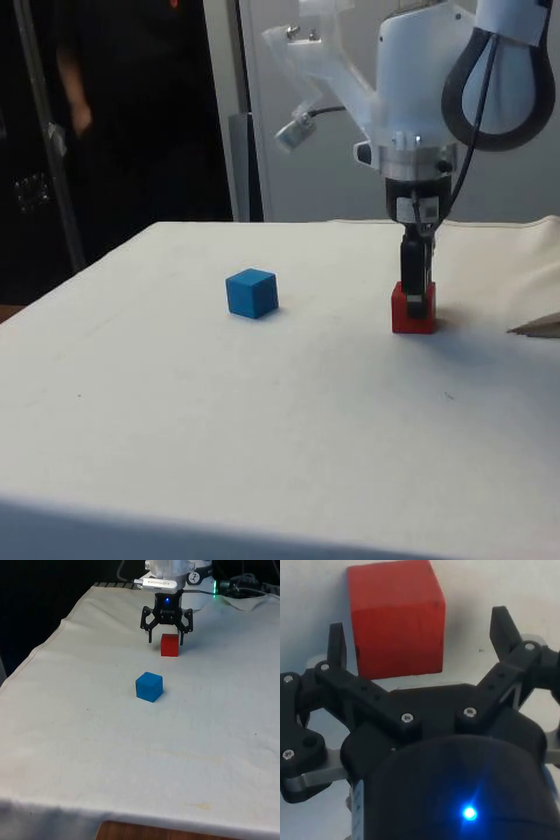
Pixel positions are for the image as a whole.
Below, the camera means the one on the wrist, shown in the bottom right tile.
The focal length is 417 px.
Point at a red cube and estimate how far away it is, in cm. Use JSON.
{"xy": [397, 617], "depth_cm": 21.1}
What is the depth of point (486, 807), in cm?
10.2
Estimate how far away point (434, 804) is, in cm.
10.4
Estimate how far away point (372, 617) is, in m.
0.210
